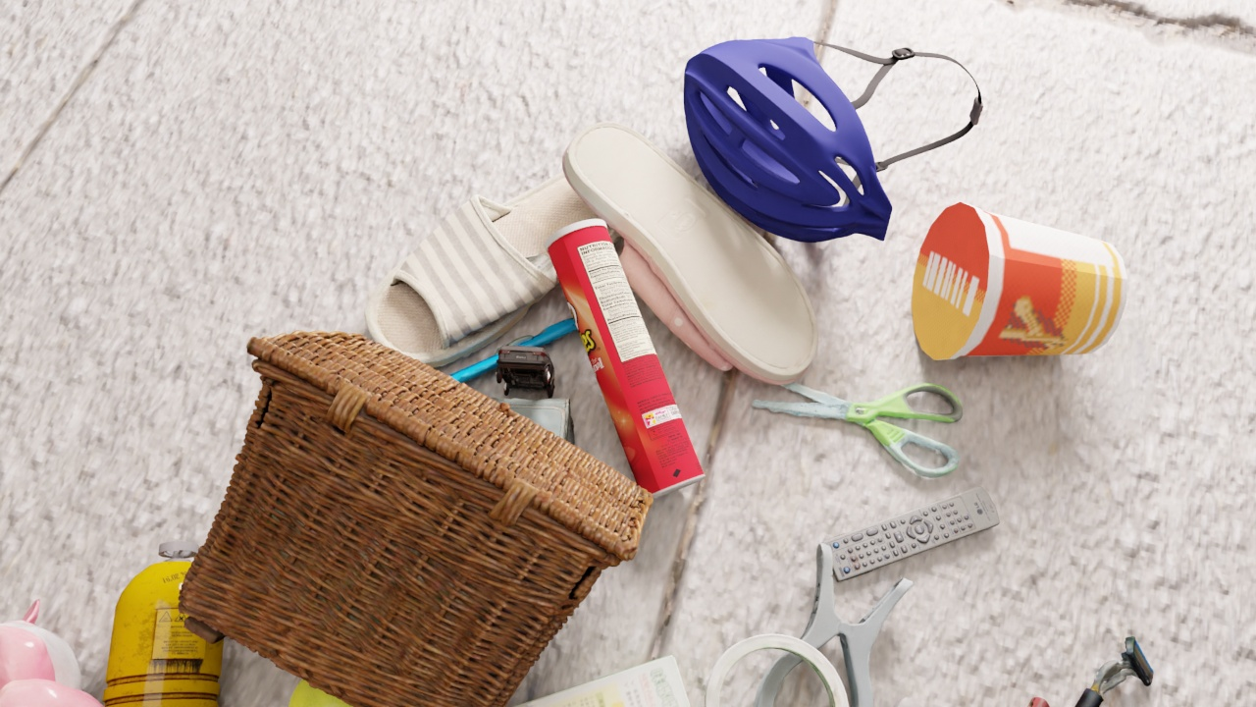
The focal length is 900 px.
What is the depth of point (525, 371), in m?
0.669
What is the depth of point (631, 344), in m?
0.666
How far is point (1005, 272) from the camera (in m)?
0.659
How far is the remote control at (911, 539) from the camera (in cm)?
68.1
